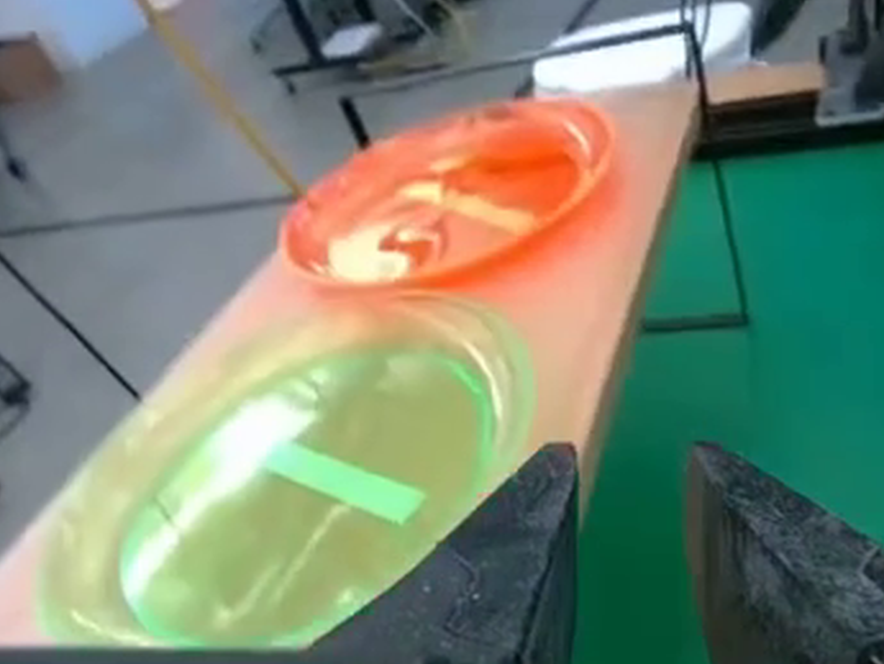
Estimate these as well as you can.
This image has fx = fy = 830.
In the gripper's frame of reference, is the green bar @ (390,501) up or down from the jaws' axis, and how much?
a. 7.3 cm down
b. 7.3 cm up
a
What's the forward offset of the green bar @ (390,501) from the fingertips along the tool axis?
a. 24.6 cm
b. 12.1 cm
b
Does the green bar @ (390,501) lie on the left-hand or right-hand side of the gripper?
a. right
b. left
b
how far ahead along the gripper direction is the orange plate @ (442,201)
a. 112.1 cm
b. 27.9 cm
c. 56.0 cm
b
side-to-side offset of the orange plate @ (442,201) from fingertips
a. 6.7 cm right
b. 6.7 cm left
b
